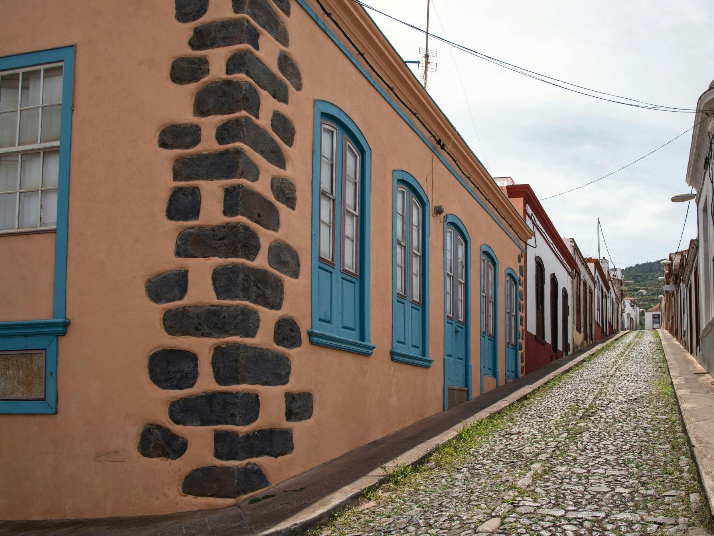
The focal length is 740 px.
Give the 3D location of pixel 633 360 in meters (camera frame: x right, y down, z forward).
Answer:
(7.62, 2.55, 20.35)

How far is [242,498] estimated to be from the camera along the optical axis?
5.33 meters

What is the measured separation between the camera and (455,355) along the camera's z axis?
11828 millimetres

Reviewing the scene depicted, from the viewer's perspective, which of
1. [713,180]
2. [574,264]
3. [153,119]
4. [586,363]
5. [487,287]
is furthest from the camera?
[574,264]

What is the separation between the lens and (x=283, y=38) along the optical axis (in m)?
6.29

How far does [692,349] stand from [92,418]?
19.5 metres

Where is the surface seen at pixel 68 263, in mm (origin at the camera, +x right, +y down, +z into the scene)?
(-2276, -35, 5897)

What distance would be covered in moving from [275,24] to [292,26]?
0.34 metres

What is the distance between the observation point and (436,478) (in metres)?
6.50

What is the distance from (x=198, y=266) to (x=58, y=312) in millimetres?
1292

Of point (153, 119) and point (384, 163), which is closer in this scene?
point (153, 119)

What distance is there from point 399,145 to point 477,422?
3576 mm

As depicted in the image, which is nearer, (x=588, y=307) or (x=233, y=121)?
(x=233, y=121)

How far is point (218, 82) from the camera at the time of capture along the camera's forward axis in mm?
5666

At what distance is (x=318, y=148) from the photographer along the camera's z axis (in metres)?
6.89

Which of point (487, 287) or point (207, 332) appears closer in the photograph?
point (207, 332)

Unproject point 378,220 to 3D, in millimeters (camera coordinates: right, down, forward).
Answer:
(251, -547, 8505)

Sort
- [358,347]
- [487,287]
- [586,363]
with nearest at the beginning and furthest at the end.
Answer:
1. [358,347]
2. [487,287]
3. [586,363]

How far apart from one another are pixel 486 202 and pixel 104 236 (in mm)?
9790

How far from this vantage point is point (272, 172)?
235 inches

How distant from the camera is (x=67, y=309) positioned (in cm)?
583

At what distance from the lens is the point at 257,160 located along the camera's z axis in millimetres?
5740

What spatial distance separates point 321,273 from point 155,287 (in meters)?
1.84
